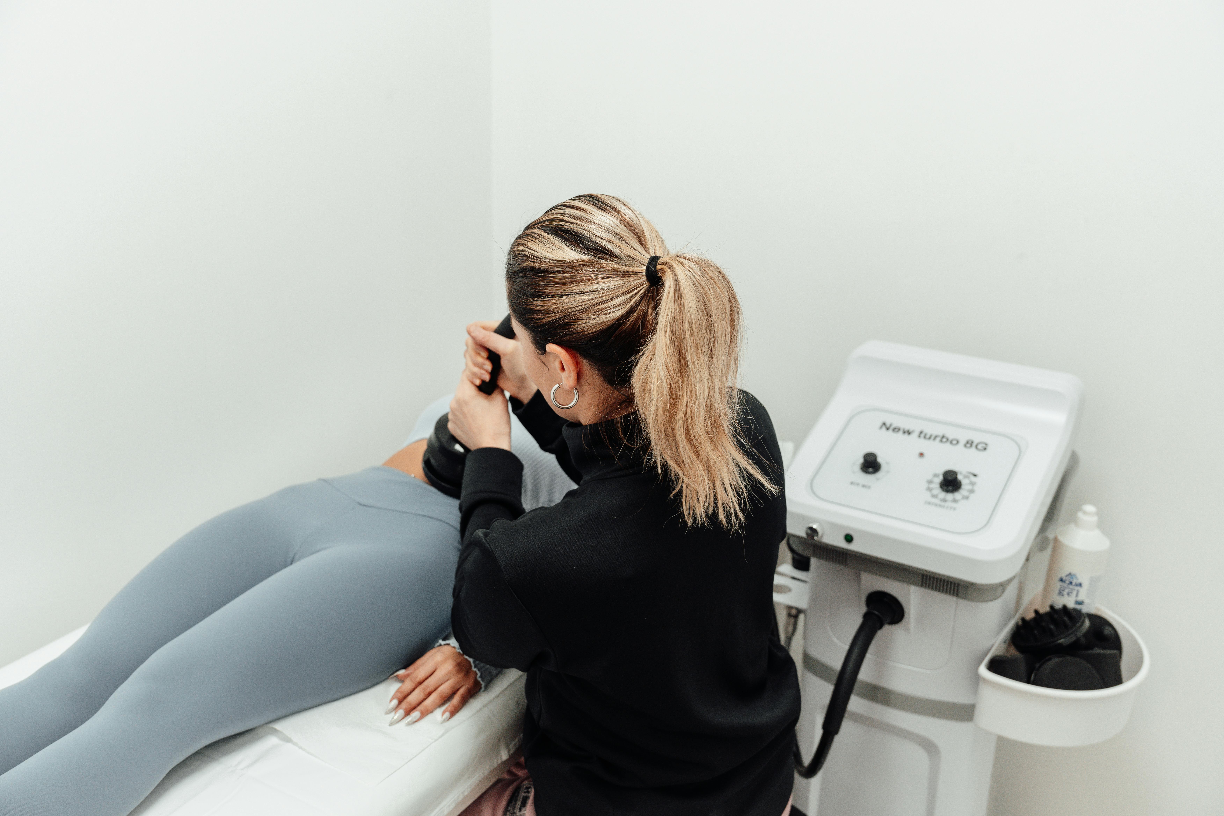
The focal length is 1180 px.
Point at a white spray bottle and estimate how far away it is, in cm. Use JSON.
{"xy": [1076, 564], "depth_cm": 159.5}
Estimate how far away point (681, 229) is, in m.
2.038
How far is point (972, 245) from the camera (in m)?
1.753
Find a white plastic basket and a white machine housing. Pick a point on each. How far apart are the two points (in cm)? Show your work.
White plastic basket: at (1060, 704), depth ≈ 145.2 cm
White machine housing: at (930, 443), depth ≈ 156.9 cm
Offset across the image ≈ 34.2 cm
Depth offset = 156.9 − 145.2 = 11.7 cm
Distance = √(offset across the image² + depth offset²) = √(34.2² + 11.7²) = 36.1 cm
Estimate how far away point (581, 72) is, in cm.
206.5
